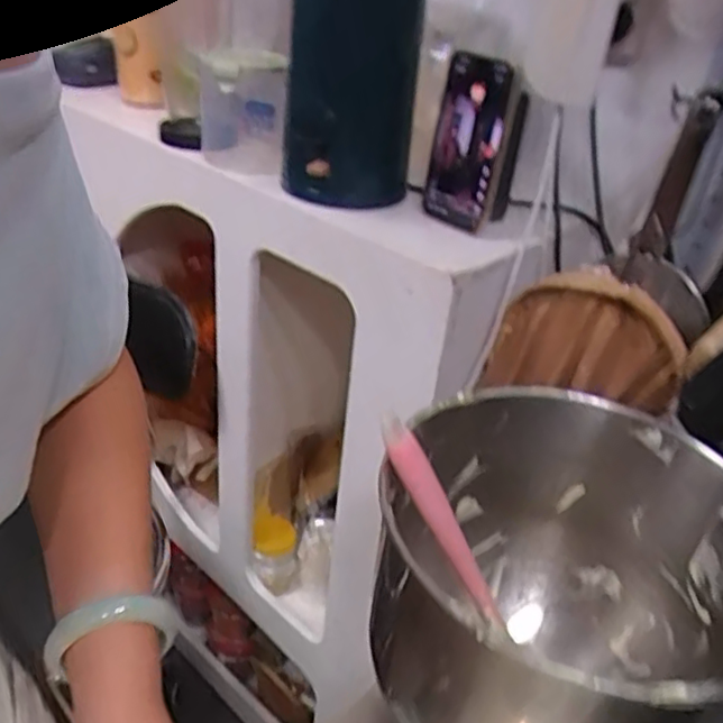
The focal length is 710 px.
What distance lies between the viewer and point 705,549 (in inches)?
18.23

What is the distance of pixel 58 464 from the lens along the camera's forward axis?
0.385 metres

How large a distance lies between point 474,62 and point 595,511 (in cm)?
42.7

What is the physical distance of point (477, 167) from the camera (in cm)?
69.1

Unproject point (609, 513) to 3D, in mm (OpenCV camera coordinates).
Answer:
(188, 115, 537)

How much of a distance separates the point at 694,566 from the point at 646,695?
7.98 inches

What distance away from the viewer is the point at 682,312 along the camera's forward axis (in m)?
0.641

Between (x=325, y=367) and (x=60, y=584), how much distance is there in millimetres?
726

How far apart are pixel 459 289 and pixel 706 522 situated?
0.286 meters

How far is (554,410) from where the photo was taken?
484 mm

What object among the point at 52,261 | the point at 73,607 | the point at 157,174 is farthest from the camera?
the point at 157,174

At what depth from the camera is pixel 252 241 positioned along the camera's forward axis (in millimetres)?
815

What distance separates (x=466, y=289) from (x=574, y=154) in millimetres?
295

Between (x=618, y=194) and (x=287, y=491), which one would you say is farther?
(x=287, y=491)

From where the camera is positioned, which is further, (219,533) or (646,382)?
(219,533)

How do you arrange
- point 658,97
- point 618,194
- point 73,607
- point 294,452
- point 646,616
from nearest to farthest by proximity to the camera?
1. point 73,607
2. point 646,616
3. point 658,97
4. point 618,194
5. point 294,452

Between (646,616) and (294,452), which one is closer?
(646,616)

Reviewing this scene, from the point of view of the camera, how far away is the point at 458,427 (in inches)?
19.21

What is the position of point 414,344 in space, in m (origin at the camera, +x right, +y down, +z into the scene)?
(0.052, -0.017, 0.683)

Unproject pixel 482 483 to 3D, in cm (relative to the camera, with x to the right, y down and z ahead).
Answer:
(9.1, 9.2, 53.2)

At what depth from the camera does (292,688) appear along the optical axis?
1.179m

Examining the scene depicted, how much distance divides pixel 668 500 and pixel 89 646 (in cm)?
37.2

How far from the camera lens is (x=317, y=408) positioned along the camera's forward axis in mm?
1102
